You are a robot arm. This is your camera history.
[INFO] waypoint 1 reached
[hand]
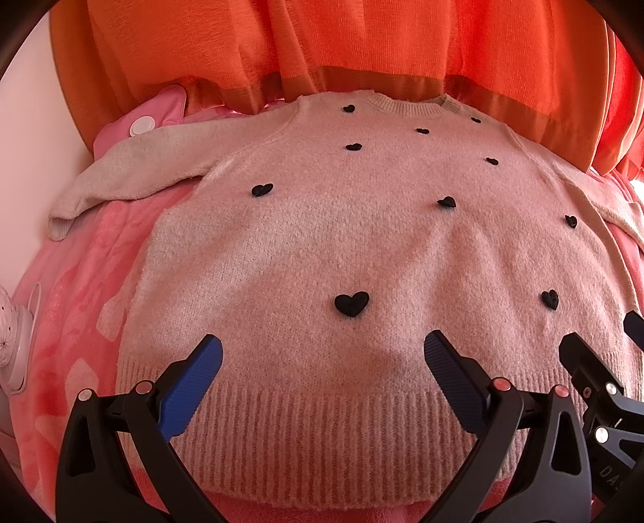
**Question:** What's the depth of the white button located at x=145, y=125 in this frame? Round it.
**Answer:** Approximately 30cm.

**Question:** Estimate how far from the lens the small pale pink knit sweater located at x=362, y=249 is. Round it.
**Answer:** Approximately 17cm.

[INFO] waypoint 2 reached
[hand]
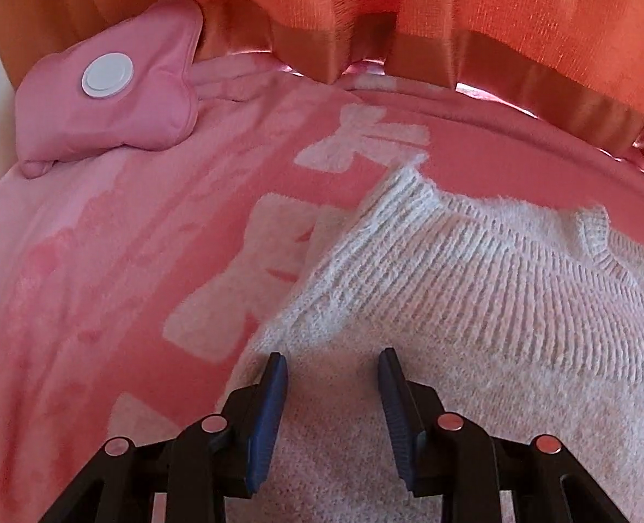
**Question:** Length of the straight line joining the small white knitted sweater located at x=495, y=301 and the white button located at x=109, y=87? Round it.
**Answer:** Approximately 31cm.

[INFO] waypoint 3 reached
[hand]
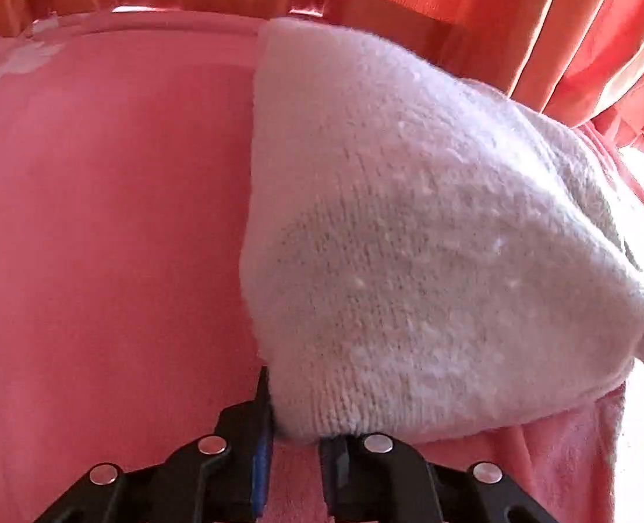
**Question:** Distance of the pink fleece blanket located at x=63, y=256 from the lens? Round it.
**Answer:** Approximately 13cm.

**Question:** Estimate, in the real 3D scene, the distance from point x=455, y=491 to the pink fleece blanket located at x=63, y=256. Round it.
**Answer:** Approximately 17cm.

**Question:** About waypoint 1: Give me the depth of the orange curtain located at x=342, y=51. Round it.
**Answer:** Approximately 30cm.

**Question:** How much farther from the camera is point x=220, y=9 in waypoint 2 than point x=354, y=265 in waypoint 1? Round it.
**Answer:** 6cm.

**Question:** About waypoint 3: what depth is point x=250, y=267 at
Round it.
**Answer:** Approximately 10cm.

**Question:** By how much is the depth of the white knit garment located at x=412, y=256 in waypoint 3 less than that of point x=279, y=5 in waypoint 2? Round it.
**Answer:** 11cm.

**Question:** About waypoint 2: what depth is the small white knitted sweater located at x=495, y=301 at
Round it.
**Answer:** Approximately 13cm.

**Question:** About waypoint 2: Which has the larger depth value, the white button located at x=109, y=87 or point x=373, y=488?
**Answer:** The white button located at x=109, y=87.

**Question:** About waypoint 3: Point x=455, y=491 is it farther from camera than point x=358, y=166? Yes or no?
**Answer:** No.

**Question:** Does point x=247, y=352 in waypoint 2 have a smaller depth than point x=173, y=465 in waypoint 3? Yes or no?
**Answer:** No.

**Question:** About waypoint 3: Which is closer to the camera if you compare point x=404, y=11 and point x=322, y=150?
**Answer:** Point x=322, y=150.

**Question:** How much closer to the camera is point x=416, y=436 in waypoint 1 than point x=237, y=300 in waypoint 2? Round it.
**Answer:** 7cm.

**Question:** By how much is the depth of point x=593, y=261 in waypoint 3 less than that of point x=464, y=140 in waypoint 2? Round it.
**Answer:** 13cm.

